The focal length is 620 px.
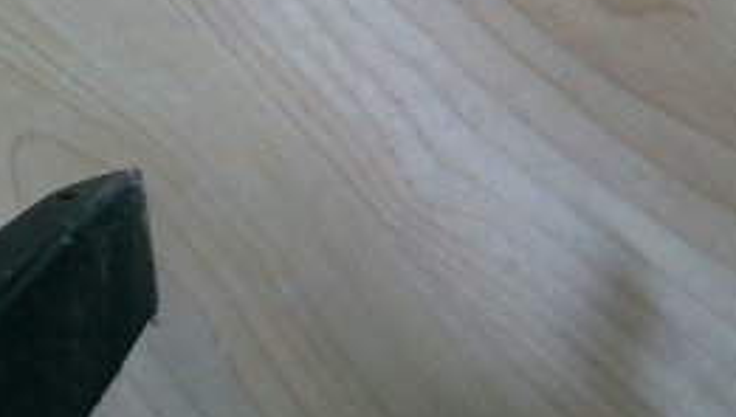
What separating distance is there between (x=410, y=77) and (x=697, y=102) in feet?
0.206

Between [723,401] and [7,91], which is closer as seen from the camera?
[723,401]

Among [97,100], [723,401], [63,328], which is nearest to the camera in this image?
[63,328]

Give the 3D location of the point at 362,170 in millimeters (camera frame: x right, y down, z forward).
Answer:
(-1, -8, 129)

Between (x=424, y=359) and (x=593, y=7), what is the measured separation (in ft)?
0.281

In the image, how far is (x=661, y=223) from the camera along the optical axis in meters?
0.122

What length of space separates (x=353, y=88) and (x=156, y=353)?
6.7 cm

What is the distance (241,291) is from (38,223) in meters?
0.054

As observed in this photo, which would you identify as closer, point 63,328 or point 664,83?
point 63,328

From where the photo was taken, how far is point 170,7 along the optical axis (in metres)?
0.140

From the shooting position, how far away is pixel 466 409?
11.8 centimetres

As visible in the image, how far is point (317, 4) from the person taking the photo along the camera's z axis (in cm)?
13.8

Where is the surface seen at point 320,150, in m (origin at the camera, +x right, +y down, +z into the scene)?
(-0.010, -0.012, 0.131)

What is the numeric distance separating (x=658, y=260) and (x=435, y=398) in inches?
2.05

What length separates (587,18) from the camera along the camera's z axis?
133mm

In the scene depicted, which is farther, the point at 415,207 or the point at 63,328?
the point at 415,207

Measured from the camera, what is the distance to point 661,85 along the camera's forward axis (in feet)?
0.421

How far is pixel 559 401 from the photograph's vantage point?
0.117 m

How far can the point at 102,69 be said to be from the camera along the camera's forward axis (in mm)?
138

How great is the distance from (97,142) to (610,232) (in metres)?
0.110

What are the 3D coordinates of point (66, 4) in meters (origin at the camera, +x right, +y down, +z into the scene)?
(-0.069, -0.047, 0.142)

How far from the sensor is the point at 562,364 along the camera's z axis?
0.389ft

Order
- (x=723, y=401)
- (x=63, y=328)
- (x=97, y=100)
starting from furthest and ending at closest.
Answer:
(x=97, y=100) > (x=723, y=401) > (x=63, y=328)
